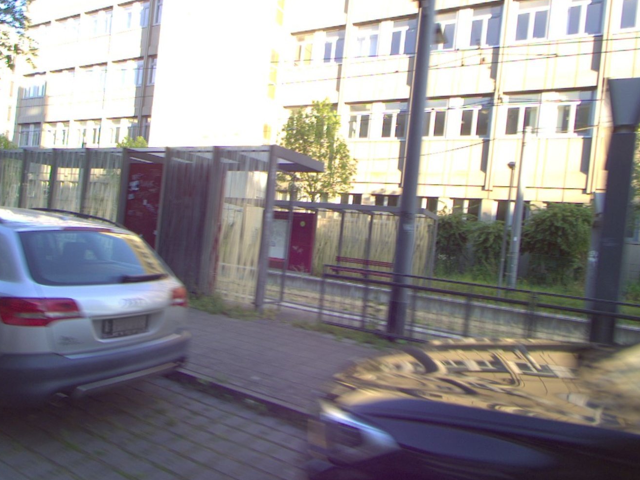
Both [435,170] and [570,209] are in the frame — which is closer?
[570,209]

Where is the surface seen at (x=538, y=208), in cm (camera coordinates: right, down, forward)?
(945, -130, 2193)

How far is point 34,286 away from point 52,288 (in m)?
0.12

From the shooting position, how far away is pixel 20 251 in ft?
10.1

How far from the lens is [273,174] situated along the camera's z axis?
7.89m

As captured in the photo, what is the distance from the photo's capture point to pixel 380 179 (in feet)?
92.1

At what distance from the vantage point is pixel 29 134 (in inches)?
1757

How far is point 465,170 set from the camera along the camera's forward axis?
26.2 metres

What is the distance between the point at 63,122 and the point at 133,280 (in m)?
45.7

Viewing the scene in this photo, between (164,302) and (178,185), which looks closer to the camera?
(164,302)

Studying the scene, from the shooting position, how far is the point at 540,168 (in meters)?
24.6

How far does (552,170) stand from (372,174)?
9065mm

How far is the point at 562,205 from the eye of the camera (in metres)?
22.1

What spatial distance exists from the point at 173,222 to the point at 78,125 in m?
39.1

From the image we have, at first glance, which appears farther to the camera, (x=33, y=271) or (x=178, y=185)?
(x=178, y=185)

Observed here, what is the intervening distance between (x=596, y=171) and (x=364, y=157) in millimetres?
11499

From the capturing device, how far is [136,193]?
9554mm

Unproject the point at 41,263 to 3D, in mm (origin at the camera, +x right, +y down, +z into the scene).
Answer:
(-1881, 152, 3106)

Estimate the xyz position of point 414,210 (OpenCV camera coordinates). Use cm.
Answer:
(130, -40, 690)

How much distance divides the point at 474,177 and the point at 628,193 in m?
20.6

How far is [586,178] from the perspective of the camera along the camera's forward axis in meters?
23.6

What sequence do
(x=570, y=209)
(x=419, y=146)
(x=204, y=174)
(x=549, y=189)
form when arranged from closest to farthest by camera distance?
(x=419, y=146) < (x=204, y=174) < (x=570, y=209) < (x=549, y=189)

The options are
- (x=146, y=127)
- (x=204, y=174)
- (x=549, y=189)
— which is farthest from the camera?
(x=146, y=127)
